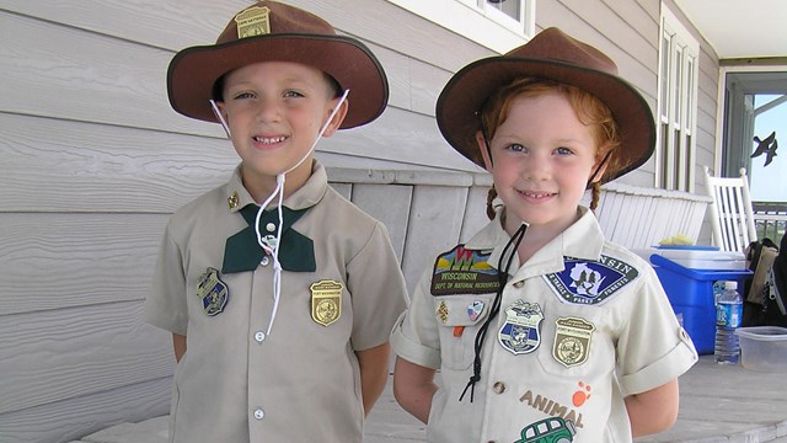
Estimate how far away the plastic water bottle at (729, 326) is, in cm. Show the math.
Edge pixels: (729, 281), (727, 364)
True span ≈ 33.8 cm
Apparent span = √((729 − 727)² + (364 − 281)²) = 83 px
Focal length ≈ 790 px
Distance = focal length × true span ÷ apparent span = 790 × 33.8 ÷ 83 = 321.7 cm
